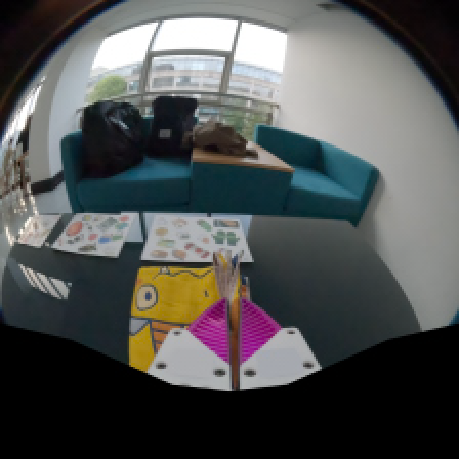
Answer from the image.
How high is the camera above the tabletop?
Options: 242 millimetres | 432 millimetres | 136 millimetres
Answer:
242 millimetres
